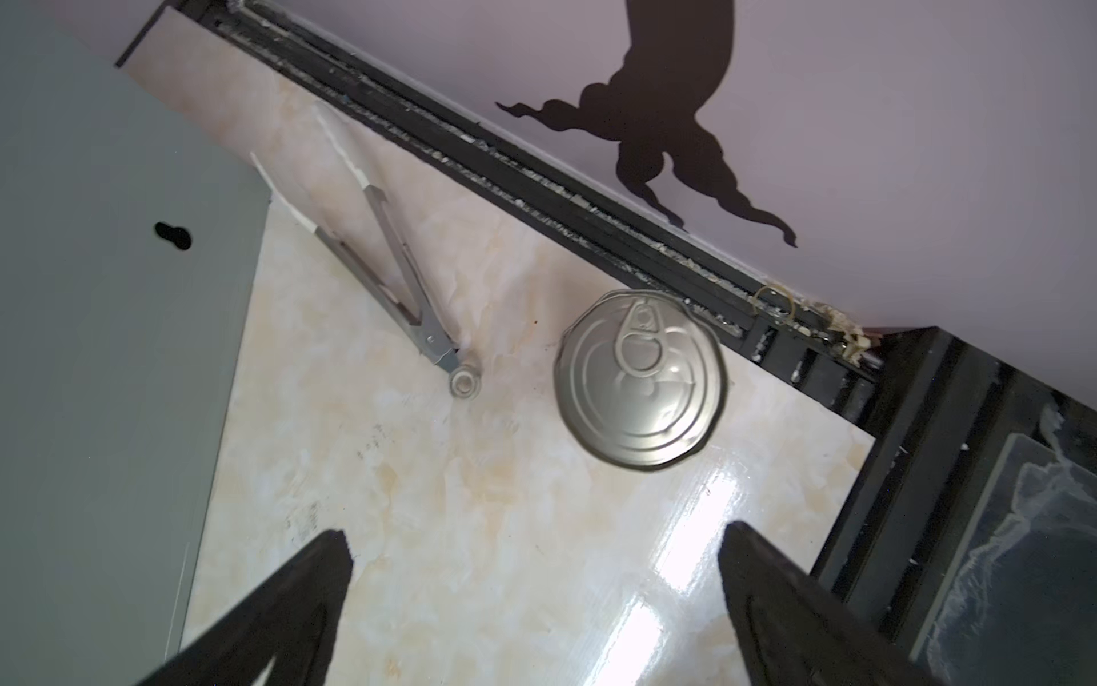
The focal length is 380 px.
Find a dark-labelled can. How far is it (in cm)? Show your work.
Pixel: (641, 377)
Edges: (579, 441), (703, 323)
Span in pixels = √((703 - 579)² + (441 - 323)²) = 171 px
Physical span ≈ 7.3 cm
Distance = focal length × physical span / span in pixels = 380 × 7.3 / 171 = 16.2 cm
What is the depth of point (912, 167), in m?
0.175
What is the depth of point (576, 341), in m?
0.175
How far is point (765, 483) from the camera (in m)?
0.251
